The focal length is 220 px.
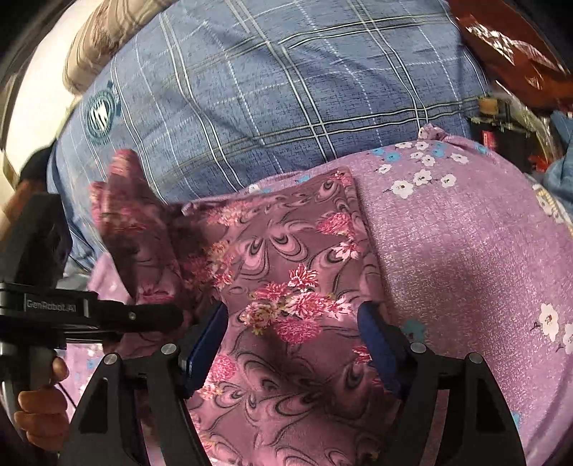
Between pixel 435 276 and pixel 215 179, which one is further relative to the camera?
pixel 215 179

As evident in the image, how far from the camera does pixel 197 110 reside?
0.26 m

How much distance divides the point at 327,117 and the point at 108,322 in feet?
0.99

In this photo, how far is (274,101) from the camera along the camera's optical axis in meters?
0.24

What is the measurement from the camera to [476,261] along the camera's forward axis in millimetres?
107

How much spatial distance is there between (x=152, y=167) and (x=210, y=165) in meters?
0.13

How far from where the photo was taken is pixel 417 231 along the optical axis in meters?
0.14

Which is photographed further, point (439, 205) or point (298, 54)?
point (298, 54)

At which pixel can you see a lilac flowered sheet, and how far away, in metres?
[466, 251], 0.116 metres

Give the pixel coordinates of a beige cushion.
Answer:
(100, 39)

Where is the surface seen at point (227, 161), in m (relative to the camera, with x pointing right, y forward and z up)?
(-0.091, 0.295, 0.119)

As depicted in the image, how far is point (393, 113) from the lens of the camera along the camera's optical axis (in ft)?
0.74

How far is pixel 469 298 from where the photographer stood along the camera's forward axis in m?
0.10

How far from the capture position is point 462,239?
0.12m

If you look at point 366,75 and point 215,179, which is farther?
point 215,179

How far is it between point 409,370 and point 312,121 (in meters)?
0.27

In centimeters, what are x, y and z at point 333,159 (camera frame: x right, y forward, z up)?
(5.8, 27.8, 11.3)

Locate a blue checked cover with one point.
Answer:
[287,90]

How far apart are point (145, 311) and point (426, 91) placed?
1.268 feet

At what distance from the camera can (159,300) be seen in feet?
0.48
